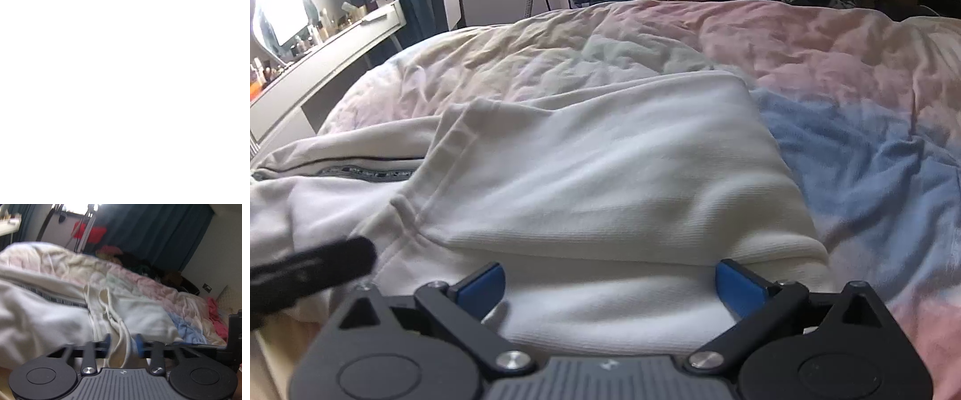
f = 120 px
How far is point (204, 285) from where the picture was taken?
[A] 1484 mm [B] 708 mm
A
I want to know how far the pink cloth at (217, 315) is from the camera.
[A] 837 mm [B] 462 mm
A
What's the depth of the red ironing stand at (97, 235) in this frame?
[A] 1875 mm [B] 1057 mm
B
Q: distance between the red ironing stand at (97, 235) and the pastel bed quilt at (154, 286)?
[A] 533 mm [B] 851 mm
B
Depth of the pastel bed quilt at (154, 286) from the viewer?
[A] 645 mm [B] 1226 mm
A
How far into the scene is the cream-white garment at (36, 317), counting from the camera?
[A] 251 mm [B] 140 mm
B
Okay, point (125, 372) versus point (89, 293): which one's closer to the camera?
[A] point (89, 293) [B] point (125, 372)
B
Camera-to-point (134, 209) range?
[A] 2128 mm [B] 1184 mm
B
